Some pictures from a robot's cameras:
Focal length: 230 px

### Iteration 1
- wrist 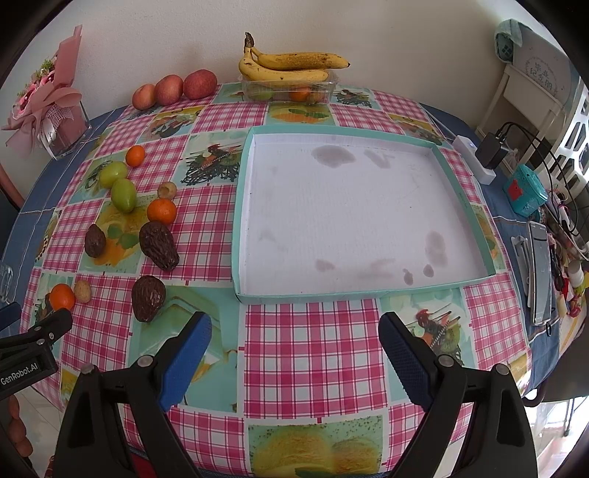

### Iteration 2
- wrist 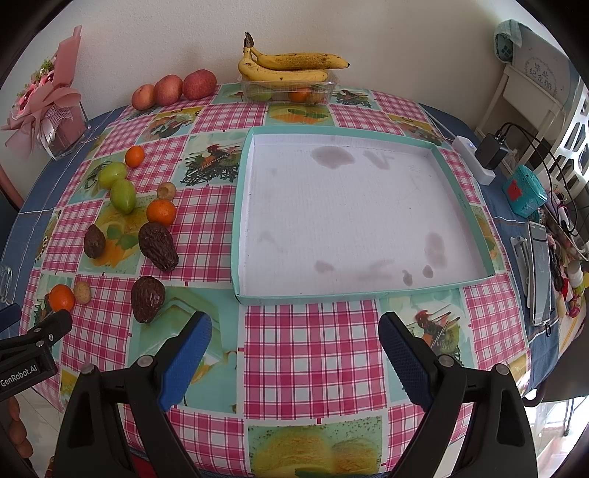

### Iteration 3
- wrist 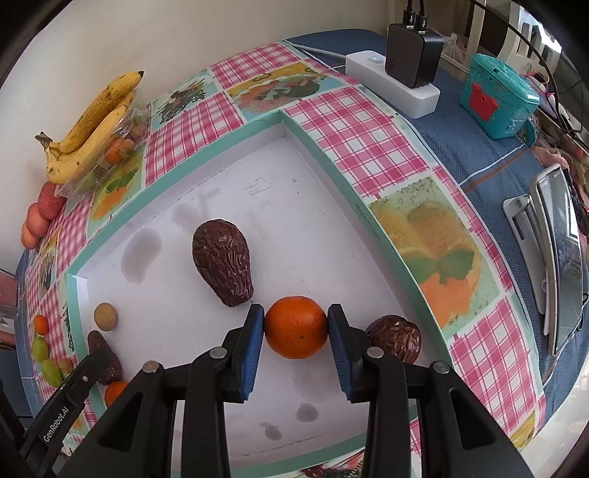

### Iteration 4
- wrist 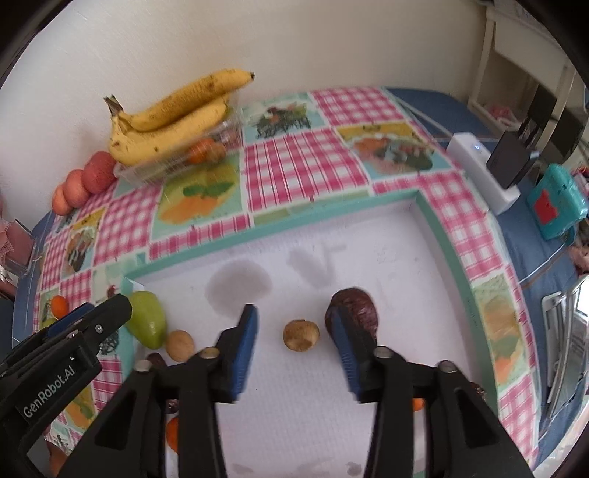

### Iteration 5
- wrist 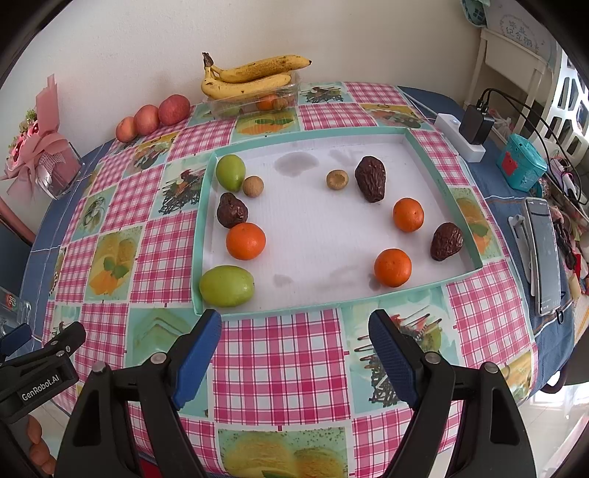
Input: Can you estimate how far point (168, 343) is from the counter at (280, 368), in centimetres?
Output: About 12.1 centimetres.
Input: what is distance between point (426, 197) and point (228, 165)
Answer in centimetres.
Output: About 25.0 centimetres.
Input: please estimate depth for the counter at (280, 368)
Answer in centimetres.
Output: About 18.0 centimetres.
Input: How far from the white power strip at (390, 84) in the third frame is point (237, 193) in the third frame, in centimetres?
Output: About 18.9 centimetres.
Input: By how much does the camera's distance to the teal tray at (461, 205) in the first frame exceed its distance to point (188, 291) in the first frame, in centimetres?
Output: About 4.6 centimetres.
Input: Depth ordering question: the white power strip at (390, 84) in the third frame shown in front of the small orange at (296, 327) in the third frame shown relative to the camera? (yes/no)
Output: No.
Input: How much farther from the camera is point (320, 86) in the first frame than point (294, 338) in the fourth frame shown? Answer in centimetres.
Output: 17.3 centimetres.
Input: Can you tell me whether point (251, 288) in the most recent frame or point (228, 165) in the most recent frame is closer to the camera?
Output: Point (251, 288) in the most recent frame.
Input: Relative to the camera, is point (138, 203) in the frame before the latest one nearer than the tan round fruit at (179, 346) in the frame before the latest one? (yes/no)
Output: No.
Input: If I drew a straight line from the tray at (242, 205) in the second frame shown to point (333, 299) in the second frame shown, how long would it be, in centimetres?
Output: About 13.2 centimetres.
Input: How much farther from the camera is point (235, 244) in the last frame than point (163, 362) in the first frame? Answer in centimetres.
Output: 14.2 centimetres.
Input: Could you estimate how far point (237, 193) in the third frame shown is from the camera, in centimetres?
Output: About 17.1 centimetres.
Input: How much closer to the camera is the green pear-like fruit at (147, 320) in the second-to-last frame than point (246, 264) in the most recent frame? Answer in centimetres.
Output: 7.7 centimetres.
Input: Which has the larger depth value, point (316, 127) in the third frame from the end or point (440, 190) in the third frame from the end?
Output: Point (316, 127) in the third frame from the end.
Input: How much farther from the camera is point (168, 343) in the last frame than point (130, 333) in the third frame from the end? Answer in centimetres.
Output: 4.2 centimetres.
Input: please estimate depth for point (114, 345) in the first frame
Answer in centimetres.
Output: About 16.0 centimetres.
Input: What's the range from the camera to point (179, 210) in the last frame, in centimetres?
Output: About 27.8 centimetres.
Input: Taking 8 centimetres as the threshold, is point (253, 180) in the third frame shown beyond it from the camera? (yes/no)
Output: Yes.
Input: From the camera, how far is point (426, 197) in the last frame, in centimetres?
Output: About 24.5 centimetres.
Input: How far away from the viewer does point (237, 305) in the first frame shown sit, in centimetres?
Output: About 19.5 centimetres.
